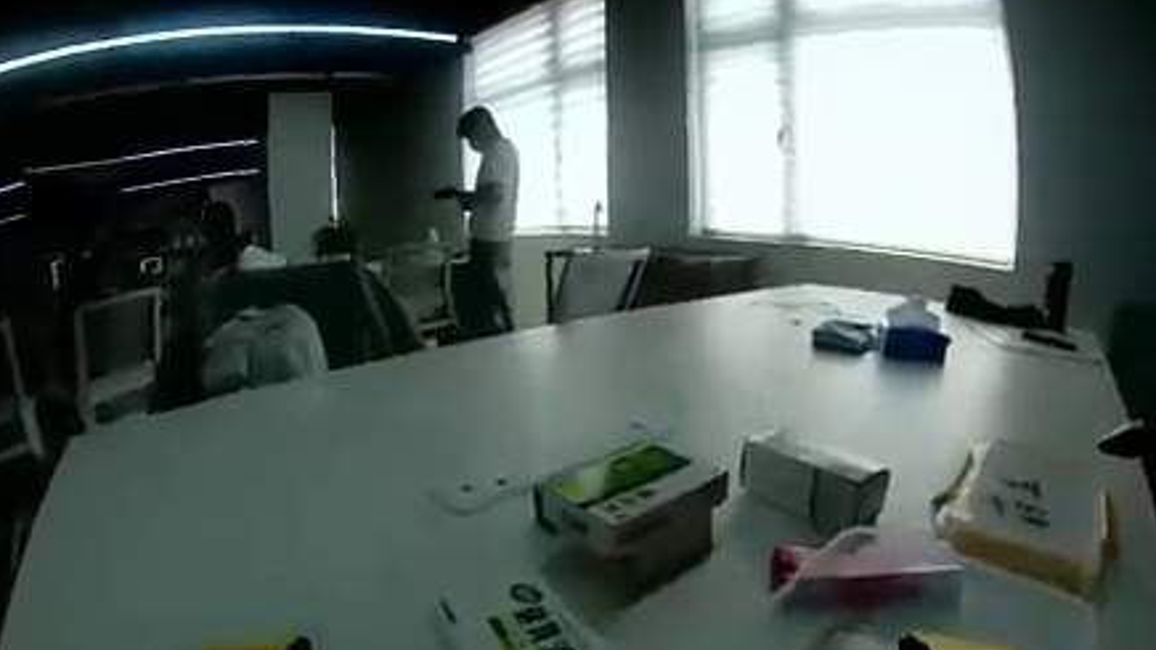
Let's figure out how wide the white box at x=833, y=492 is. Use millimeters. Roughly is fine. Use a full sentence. The real width of the white box at x=833, y=492 is roughly 61 mm.
